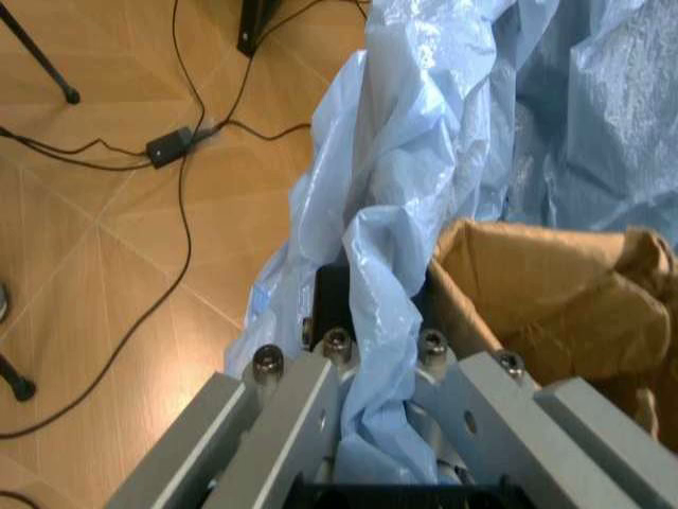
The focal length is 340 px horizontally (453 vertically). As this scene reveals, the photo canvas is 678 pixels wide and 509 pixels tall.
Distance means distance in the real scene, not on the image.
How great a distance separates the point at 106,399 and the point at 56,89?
2.107ft

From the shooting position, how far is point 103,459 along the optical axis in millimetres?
708

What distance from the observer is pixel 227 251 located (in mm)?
942

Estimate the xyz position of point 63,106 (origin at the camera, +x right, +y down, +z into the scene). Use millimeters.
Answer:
(-731, -301, 900)

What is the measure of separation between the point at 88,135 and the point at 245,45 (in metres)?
0.518

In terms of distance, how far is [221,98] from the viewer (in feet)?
3.574

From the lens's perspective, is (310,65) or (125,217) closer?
(125,217)

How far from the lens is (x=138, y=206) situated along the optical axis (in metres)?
0.891

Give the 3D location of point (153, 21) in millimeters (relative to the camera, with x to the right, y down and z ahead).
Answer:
(-593, -566, 1087)

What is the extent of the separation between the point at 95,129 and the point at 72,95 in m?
0.083

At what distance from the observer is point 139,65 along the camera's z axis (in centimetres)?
102.1

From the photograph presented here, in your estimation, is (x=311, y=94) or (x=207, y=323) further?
(x=311, y=94)

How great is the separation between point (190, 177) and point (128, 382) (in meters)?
0.434

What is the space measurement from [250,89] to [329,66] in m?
0.339

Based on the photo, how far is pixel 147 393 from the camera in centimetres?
77.2

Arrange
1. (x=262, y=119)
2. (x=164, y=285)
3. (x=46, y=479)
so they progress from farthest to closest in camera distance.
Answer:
1. (x=262, y=119)
2. (x=164, y=285)
3. (x=46, y=479)

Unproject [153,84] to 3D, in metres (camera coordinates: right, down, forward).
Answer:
(-0.554, -0.389, 1.016)

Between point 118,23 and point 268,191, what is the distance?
23.69 inches

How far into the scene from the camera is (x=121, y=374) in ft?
2.508

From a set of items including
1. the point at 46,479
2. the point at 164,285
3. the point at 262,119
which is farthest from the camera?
the point at 262,119

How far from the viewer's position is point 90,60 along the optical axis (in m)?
0.968

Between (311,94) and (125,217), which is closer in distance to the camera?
(125,217)

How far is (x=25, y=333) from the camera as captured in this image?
2.383 ft
